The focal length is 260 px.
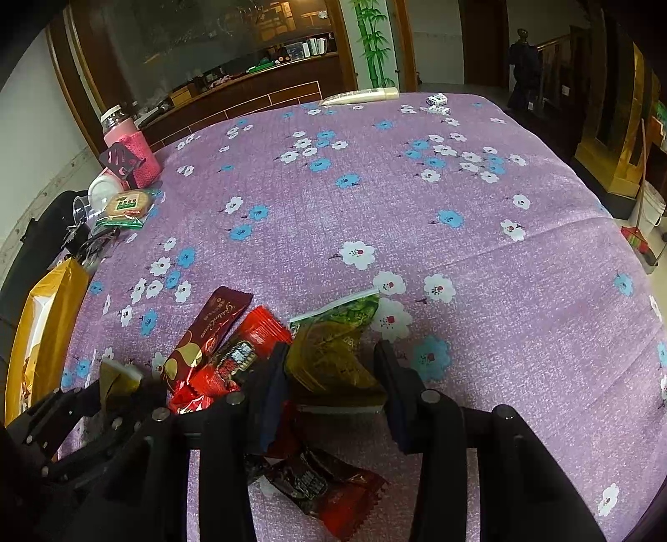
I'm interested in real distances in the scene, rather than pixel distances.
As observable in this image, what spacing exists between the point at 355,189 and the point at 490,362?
0.549 ft

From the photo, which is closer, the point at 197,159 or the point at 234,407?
the point at 234,407

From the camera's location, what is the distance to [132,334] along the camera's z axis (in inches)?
6.37

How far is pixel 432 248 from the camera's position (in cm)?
15.7

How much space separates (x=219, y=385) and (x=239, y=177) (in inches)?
9.39

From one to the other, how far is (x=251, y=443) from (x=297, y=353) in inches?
1.73

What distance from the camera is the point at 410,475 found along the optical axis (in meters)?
0.085

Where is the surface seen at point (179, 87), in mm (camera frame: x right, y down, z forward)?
(-795, -1002, 861)

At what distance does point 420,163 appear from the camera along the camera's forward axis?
0.218 m

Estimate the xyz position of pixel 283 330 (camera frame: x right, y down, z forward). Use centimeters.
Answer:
(-2.8, 2.8, 13.9)

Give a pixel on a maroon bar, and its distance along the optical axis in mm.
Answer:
(209, 329), 145 mm

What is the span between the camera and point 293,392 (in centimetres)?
9.8

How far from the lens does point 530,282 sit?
0.125 m

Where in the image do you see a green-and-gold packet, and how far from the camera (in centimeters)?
(334, 355), 9.9 centimeters

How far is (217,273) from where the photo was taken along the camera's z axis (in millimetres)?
183

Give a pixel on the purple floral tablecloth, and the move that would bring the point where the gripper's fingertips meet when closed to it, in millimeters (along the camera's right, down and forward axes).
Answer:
[458, 233], offset (86, -69, 31)

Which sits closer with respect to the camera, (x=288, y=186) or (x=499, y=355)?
(x=499, y=355)

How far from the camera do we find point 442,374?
110mm

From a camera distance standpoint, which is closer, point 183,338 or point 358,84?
point 183,338

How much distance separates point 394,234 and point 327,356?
10.4cm
